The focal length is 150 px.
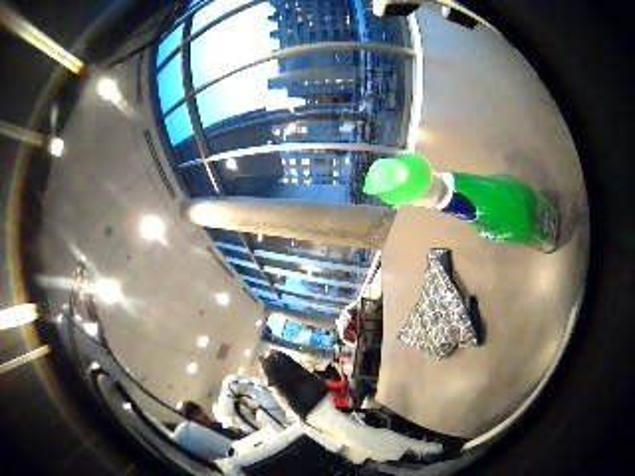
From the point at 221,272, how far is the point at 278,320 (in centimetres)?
329.2

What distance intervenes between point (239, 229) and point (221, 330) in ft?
11.775

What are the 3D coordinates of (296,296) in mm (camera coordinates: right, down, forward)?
(-689, 2210, 5188)

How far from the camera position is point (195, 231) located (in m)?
3.015

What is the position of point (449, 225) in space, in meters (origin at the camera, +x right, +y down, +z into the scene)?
(0.374, -0.028, 0.333)

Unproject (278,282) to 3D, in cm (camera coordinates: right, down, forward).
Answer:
(-122.2, 156.9, 479.0)

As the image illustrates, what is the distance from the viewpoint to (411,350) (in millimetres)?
374

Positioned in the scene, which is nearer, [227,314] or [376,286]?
[376,286]

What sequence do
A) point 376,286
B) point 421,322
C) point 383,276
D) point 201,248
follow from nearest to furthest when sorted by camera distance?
point 421,322 → point 383,276 → point 376,286 → point 201,248

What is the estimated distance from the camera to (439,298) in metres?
0.282

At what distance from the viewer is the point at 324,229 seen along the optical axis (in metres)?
1.879

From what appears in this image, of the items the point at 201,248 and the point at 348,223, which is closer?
the point at 348,223

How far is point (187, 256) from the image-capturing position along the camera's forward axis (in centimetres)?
278.1

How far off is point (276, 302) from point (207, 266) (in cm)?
333.2

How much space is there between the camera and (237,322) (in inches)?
168.29

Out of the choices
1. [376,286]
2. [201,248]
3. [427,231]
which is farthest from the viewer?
[201,248]

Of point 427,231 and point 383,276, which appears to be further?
point 383,276

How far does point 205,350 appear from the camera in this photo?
2801 mm

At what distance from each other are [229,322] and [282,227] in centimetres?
412.9

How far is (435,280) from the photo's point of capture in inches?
12.48

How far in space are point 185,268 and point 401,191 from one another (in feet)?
13.367

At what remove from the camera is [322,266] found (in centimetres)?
374.0

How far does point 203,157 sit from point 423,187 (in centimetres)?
309.8
